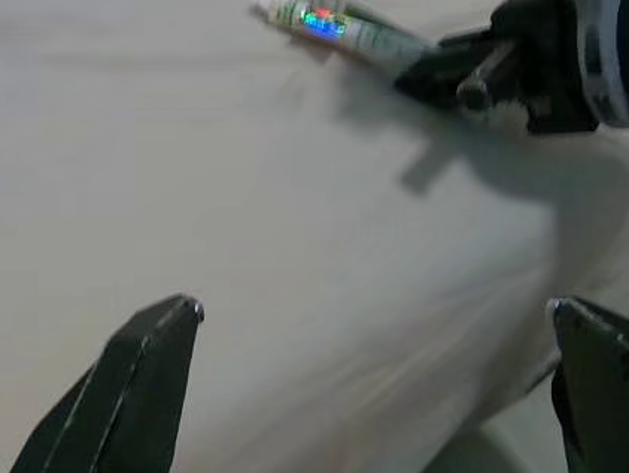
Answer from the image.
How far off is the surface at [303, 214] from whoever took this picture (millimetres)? 248 millimetres
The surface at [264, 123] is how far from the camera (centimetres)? 27.3 centimetres
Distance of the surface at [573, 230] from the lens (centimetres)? 27.7 centimetres
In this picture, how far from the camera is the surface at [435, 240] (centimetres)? 25.2 centimetres
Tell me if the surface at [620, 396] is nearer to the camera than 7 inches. Yes
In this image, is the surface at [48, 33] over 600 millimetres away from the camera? No
